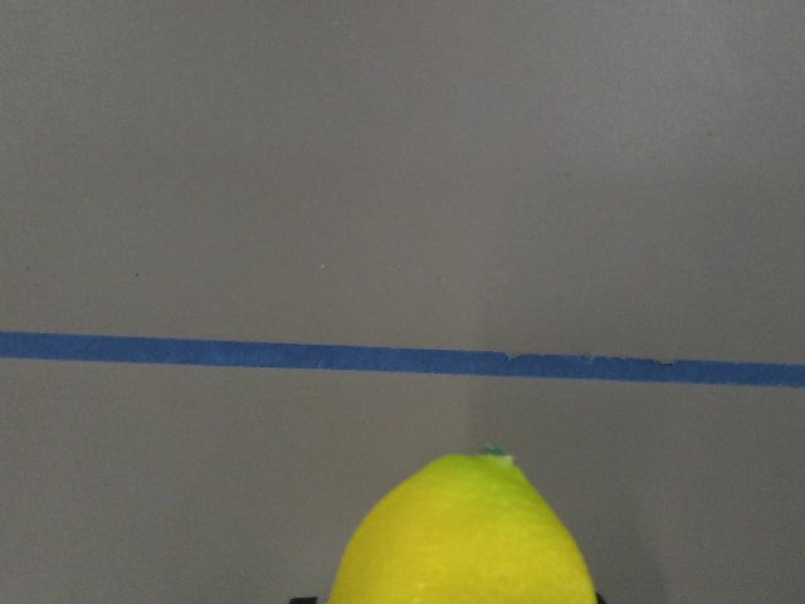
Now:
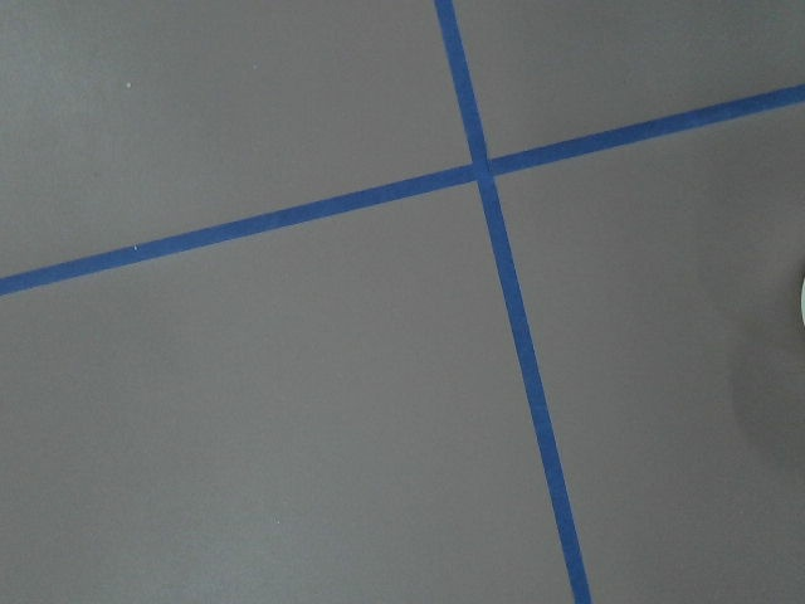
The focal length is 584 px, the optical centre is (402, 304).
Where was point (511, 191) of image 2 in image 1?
out of view
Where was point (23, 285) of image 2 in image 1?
out of view
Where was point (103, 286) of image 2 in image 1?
out of view
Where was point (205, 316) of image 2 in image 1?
out of view
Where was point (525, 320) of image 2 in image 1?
out of view
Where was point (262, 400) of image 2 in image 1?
out of view
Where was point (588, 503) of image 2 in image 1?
out of view
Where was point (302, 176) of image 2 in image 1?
out of view
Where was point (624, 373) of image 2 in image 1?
out of view
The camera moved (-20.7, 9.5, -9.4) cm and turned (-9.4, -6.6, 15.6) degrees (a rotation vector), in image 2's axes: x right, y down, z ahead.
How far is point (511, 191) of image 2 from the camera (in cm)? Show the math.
Same point in image 1: out of view, so can't triangulate
Depth by eye ≈ 33.6 cm
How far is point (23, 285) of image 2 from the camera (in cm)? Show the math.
Same point in image 1: out of view, so can't triangulate
Depth by eye ≈ 35.2 cm
